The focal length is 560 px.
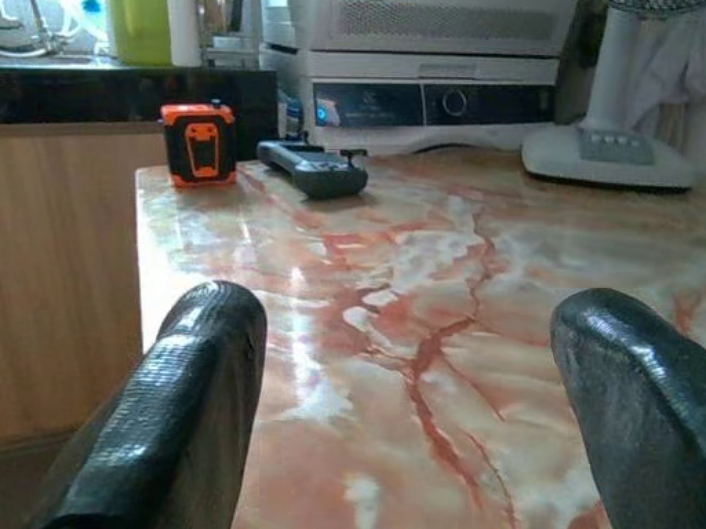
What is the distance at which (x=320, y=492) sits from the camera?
239mm

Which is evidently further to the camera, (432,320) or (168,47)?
(168,47)

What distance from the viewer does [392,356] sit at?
34.2 centimetres

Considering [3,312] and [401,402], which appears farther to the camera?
[3,312]

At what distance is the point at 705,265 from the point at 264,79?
784mm

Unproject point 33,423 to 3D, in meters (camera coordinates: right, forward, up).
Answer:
(-0.623, 1.111, -0.313)

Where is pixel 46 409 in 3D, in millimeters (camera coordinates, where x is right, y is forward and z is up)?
(-598, 1109, -285)

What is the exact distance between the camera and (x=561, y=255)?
1.662 feet

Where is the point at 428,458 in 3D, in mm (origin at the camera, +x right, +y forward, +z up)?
(36, 259, -91)

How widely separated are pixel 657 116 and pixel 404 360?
2.962 feet

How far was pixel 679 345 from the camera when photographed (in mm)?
76

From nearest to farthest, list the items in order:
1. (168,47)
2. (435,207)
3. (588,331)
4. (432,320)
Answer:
(588,331) < (432,320) < (435,207) < (168,47)

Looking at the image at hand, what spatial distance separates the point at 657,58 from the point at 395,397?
36.73 inches

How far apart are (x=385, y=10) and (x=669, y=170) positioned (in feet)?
1.671

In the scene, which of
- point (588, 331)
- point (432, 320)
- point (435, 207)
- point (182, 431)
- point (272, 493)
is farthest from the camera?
point (435, 207)

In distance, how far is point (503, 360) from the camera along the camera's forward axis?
13.35 inches

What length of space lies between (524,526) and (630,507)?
167mm

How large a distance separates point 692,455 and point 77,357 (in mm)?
1189

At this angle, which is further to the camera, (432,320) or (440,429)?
(432,320)

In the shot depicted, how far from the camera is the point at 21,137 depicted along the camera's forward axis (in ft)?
3.107

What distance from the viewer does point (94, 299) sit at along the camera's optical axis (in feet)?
3.504

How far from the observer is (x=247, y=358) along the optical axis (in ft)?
0.298

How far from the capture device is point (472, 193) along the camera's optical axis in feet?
2.276
